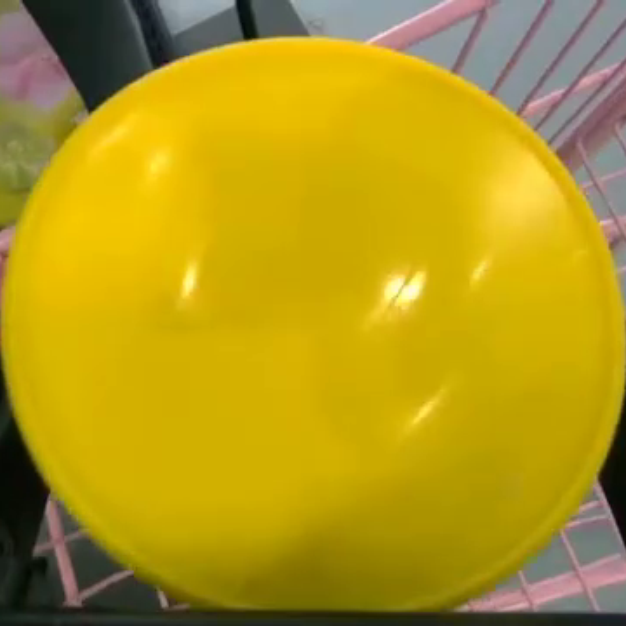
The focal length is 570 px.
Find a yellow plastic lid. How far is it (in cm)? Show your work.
Location: (313, 313)
Edge pixels: (2, 324), (625, 324)
Span in the image = 625 − 2 = 623 px
Actual span ≈ 6.7 cm
Distance = focal length × actual span / span in the image = 570 × 6.7 / 623 = 6.1 cm
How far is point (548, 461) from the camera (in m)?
0.059
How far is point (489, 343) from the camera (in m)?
0.061
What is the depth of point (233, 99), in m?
0.068
